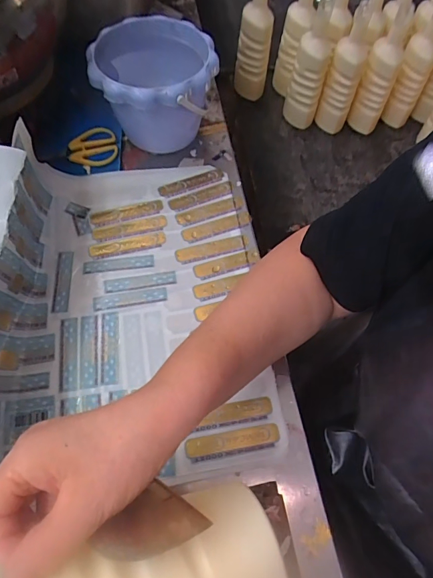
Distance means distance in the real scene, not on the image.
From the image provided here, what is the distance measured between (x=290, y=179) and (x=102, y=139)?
46.4cm

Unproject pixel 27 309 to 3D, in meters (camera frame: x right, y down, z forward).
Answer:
(-0.212, 0.024, 0.451)

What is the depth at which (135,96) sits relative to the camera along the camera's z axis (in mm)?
466

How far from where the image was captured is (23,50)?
1.441ft

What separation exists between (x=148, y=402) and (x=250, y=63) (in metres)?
0.97

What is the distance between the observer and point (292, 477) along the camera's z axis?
373 mm

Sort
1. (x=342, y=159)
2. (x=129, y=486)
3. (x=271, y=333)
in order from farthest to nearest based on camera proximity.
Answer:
(x=342, y=159) → (x=271, y=333) → (x=129, y=486)

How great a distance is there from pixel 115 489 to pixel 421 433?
0.655ft

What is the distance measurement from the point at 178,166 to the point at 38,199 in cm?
18.6

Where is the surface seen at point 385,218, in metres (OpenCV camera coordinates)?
(0.131, -0.055, 0.305)

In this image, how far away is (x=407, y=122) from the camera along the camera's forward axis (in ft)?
3.25

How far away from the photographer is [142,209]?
527mm

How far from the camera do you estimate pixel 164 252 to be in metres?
0.49

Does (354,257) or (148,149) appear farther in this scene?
(148,149)

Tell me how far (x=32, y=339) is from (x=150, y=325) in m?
0.13

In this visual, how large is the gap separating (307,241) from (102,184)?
1.033 feet

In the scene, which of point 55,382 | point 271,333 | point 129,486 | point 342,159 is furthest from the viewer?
point 342,159

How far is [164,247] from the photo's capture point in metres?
0.50

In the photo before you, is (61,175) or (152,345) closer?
(152,345)

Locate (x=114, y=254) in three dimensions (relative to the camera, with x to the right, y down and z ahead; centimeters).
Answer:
(-12.5, -4.1, 49.2)

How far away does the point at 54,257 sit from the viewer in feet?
1.61

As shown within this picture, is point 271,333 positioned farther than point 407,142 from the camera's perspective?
No

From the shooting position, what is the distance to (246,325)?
29.6 cm
